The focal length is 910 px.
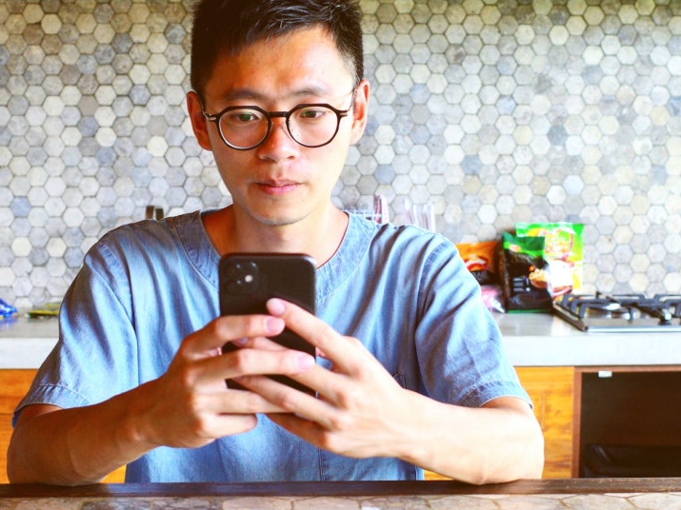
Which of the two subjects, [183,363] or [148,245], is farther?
[148,245]

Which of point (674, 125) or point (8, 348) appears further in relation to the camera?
point (674, 125)

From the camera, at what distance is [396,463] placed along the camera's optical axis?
120cm

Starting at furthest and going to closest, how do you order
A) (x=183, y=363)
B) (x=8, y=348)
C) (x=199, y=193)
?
(x=199, y=193) > (x=8, y=348) > (x=183, y=363)

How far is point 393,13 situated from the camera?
2581 millimetres

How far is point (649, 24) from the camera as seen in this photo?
2659 millimetres

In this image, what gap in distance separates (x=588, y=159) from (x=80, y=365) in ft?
6.23

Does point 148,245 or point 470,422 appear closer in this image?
point 470,422

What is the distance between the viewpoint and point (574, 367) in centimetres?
218

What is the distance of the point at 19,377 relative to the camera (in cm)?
203

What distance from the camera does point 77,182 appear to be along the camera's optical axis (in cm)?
254

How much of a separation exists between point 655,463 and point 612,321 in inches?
19.4

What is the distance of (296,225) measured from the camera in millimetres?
1241

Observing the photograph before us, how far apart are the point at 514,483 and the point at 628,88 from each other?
1925mm

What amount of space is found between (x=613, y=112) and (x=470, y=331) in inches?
65.5

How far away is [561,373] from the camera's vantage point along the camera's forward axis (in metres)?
2.16

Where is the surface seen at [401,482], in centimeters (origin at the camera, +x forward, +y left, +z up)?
(96, -6, -24)

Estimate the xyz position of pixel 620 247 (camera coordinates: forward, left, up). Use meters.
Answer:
(2.72, -0.81, 0.02)

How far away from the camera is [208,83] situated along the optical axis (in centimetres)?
116

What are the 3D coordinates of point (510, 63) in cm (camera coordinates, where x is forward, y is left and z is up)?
(263, -48, 55)

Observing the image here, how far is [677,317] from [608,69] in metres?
0.77

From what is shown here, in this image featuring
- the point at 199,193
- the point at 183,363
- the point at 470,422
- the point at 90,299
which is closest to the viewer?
the point at 183,363

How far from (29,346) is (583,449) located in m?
1.50
